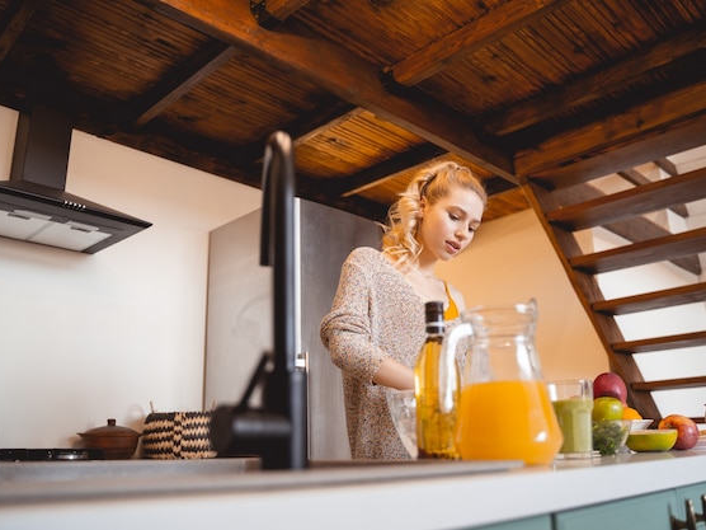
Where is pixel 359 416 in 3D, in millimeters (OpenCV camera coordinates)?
(17, 375, 1626)

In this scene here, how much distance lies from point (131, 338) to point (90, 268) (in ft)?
1.36

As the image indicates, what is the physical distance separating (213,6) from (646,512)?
2199 mm

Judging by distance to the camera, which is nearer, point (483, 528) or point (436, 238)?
point (483, 528)

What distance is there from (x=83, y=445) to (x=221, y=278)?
1096 millimetres

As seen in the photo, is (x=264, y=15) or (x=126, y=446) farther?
(x=126, y=446)

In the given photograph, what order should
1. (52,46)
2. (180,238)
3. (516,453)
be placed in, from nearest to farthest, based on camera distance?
(516,453) < (52,46) < (180,238)

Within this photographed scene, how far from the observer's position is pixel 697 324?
17.3 feet

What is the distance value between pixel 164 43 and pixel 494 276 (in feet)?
9.44

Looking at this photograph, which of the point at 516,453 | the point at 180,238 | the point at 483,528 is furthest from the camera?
the point at 180,238

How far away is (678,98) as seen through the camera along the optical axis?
312cm

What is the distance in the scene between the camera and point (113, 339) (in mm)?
3341

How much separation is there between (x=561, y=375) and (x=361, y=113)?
2188mm

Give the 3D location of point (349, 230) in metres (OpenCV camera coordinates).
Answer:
(-0.02, -0.19, 3.55)

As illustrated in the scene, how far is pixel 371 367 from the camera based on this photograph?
140 centimetres

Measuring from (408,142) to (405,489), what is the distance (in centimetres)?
351

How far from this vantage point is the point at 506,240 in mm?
4826

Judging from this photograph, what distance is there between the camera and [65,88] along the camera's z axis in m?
3.30

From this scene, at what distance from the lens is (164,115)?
11.7 feet

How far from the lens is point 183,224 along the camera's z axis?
12.3ft

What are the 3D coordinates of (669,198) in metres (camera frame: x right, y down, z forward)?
(1.51, -0.31, 3.12)

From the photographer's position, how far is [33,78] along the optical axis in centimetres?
320

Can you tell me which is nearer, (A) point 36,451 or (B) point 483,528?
(B) point 483,528
